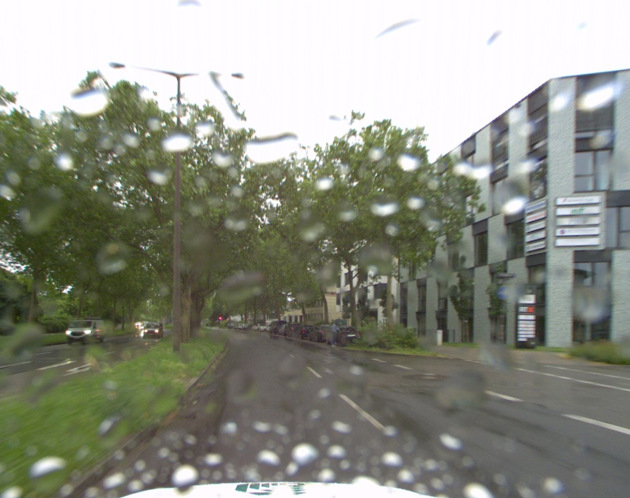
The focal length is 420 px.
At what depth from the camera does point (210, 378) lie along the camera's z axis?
1116 cm

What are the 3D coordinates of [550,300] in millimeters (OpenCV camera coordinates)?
(15351, 3568, 29912)

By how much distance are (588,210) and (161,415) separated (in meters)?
31.7

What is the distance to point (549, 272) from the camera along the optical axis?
30.4 metres

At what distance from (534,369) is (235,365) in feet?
32.8

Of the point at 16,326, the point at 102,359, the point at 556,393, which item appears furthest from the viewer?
the point at 16,326

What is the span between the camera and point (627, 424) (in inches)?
259

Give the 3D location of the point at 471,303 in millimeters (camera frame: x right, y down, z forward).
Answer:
(11220, 4102, 32307)

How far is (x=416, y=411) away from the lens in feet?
23.7

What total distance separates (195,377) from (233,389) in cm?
180

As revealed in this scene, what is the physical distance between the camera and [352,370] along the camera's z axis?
13.5 m

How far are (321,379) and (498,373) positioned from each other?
5698 millimetres

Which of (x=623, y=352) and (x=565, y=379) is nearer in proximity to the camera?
(x=565, y=379)

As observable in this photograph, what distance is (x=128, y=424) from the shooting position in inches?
200

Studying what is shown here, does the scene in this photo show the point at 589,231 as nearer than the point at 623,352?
No

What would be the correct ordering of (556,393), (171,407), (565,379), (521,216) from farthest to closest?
(521,216)
(565,379)
(556,393)
(171,407)

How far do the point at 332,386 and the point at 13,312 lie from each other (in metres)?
47.3

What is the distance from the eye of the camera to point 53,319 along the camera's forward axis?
55453 mm

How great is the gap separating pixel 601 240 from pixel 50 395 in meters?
33.0

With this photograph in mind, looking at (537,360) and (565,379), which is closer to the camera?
(565,379)

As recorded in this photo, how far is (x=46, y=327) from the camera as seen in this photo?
1926 inches

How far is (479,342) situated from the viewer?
31140 mm

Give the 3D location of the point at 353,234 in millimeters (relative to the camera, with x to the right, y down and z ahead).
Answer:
(2404, -877, 30112)
